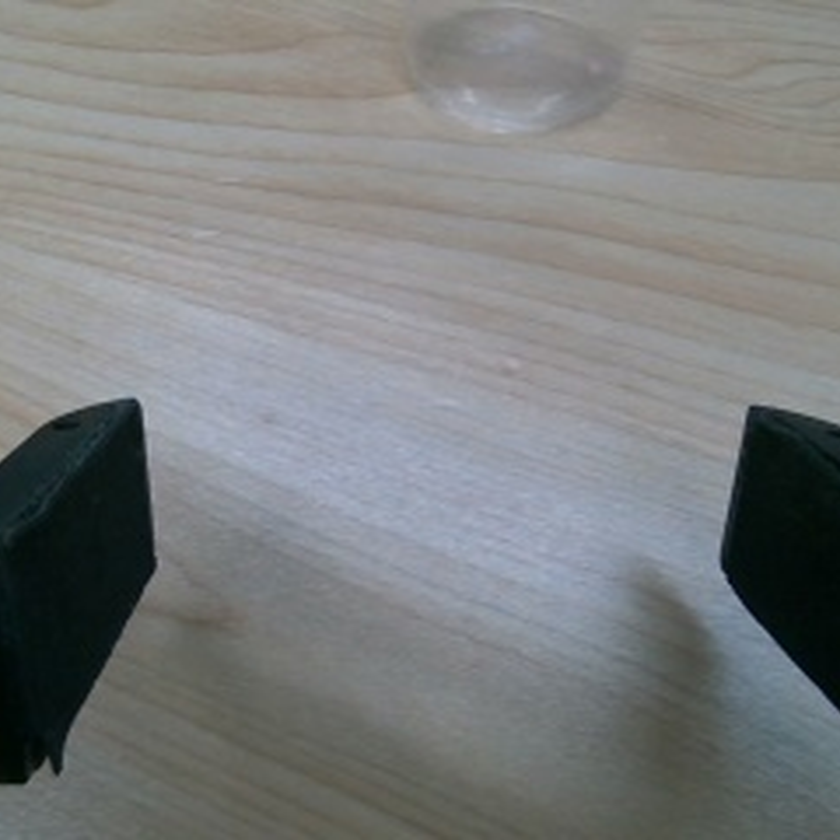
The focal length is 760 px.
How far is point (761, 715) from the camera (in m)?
0.102
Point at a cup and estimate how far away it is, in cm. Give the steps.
Location: (516, 61)
Endpoints: (407, 66), (624, 66)
Size in pixels = 624 - 407 = 217 px
Real size ~ 4.9 cm
Depth = focal length * real size / size in pixels = 760 * 4.9 / 217 = 17.2 cm
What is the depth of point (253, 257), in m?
0.144
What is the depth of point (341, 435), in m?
0.124
